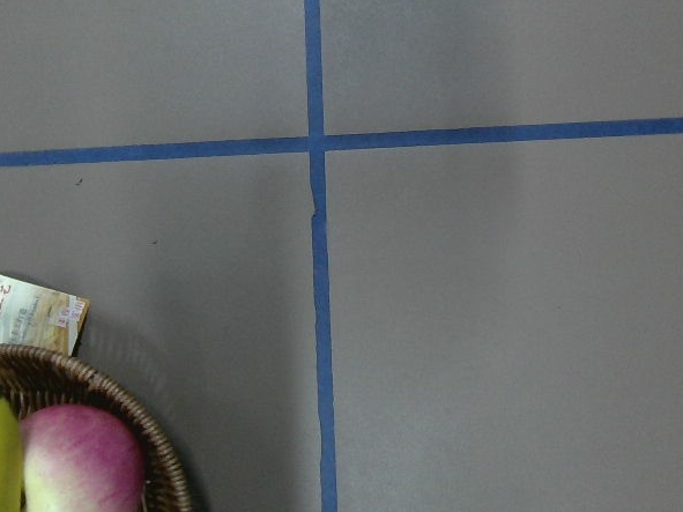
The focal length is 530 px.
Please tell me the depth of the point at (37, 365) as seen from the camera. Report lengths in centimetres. 32.4 cm
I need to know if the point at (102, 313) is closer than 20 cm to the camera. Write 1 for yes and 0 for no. 0
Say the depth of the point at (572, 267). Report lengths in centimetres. 34.1 cm
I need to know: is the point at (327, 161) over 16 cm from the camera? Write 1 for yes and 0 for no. 1
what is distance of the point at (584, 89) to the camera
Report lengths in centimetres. 33.9 cm
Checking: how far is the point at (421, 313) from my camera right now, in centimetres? 34.6 cm
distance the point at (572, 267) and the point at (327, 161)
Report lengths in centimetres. 17.1 cm
